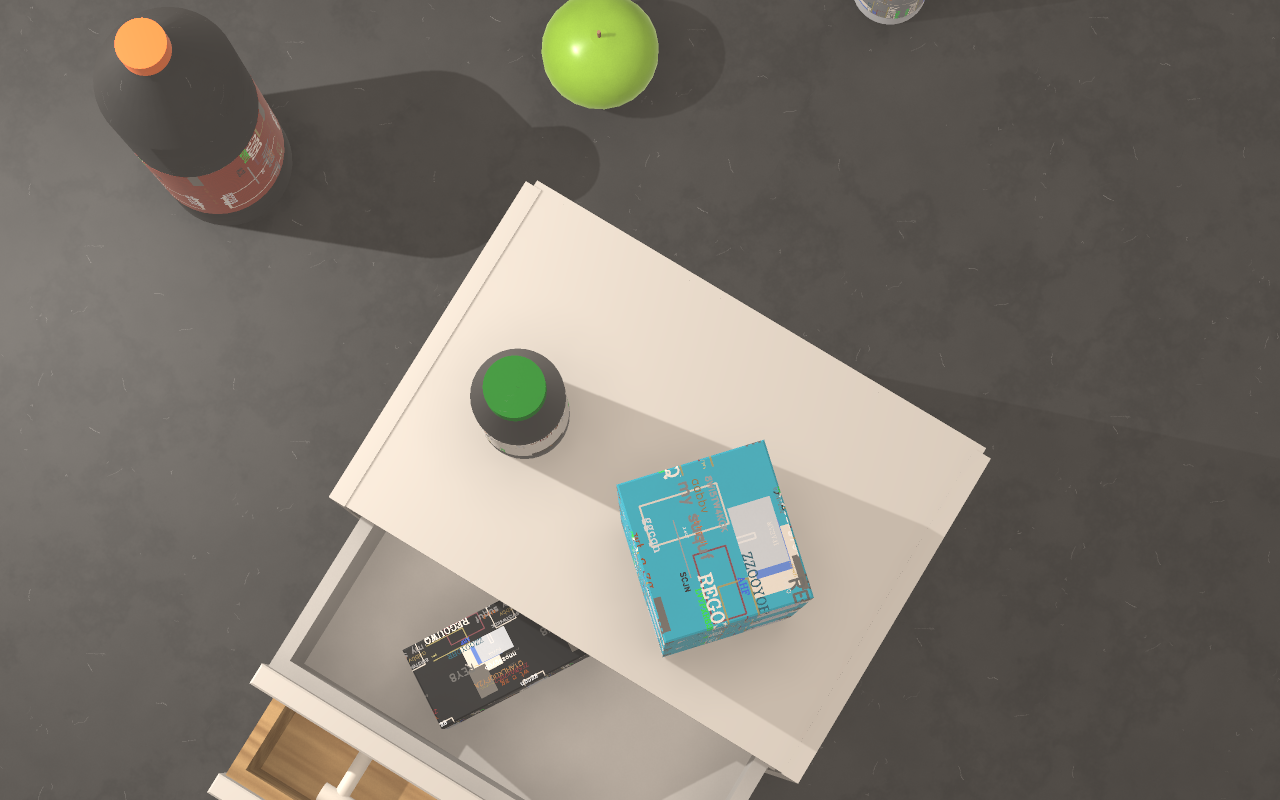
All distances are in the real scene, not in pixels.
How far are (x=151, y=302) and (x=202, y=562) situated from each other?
0.598 ft

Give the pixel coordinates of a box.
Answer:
[713,548]

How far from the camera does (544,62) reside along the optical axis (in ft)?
5.726

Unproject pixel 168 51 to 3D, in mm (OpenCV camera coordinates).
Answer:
(-270, -200, 1480)

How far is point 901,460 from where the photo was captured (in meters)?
1.327

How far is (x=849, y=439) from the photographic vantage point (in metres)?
1.329

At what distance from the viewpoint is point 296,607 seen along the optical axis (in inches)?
68.61

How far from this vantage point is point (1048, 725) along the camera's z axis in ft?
5.678

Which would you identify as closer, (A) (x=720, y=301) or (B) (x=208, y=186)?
(A) (x=720, y=301)

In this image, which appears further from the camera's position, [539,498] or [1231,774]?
[1231,774]

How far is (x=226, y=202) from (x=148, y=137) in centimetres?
17.1

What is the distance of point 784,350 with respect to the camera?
4.379ft

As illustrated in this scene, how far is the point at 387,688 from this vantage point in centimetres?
139.3

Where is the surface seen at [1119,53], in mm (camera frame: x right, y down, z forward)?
(332, -240, 1790)

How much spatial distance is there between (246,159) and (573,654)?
465 millimetres

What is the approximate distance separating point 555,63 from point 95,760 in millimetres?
559

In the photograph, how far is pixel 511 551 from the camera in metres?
1.322
